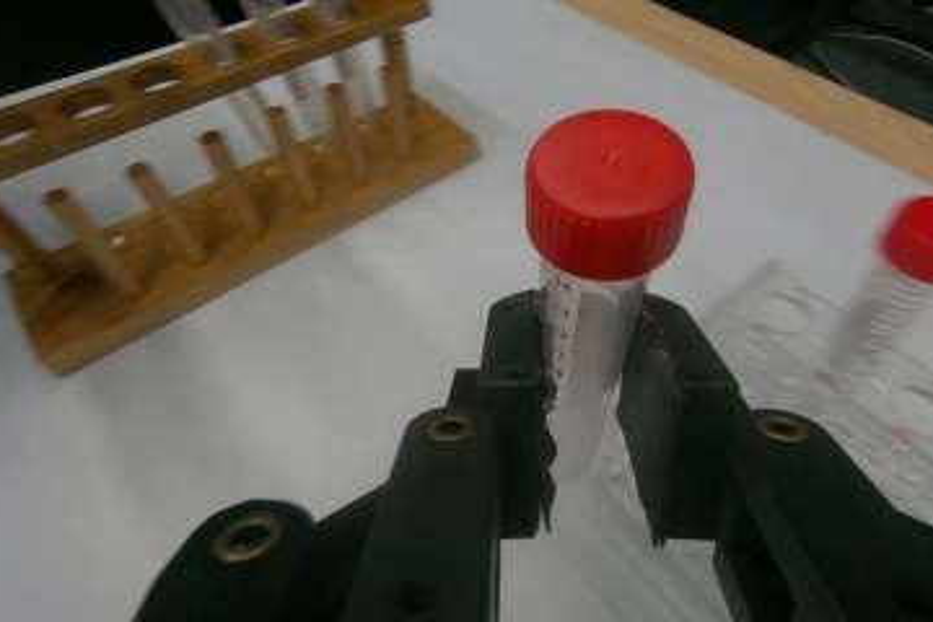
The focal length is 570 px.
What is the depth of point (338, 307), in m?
0.277
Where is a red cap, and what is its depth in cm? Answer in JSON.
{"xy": [610, 161], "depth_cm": 5.6}
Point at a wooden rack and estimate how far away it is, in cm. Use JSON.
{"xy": [102, 288], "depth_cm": 26.3}
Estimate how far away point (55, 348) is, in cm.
24.4
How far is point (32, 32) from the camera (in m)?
0.839
